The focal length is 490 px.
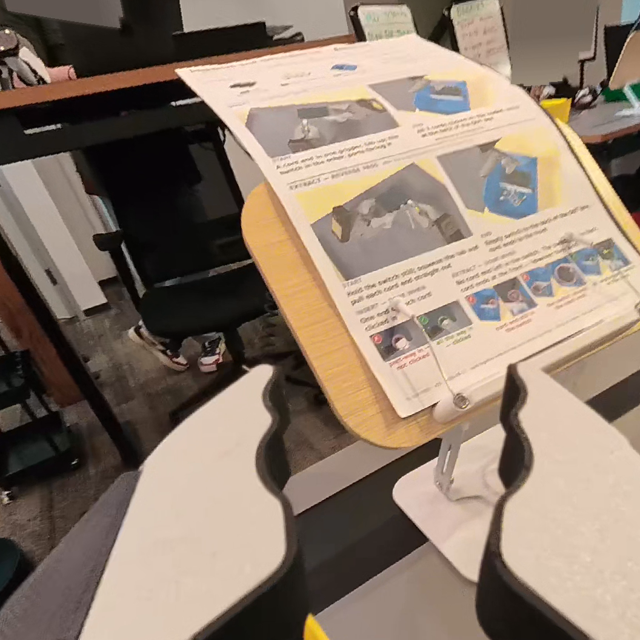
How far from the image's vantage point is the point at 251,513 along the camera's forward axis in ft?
0.257

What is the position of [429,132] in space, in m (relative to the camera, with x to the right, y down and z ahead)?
(0.104, -0.159, 0.457)

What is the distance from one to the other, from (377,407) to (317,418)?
5.425ft

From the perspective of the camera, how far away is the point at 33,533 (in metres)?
1.744

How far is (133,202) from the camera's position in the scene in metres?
2.007

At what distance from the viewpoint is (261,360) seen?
2113 mm

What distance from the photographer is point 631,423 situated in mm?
495

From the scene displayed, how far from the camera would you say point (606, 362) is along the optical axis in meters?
0.610

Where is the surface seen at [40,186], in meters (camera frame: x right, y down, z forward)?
(-1.668, -0.751, 3.570)

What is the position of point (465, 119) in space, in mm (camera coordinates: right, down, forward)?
(140, -176, 470)

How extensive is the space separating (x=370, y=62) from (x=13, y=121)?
1090 millimetres

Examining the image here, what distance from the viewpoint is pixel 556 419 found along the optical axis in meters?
0.094

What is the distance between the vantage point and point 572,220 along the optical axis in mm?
434

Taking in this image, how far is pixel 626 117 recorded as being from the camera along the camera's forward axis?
7.658ft
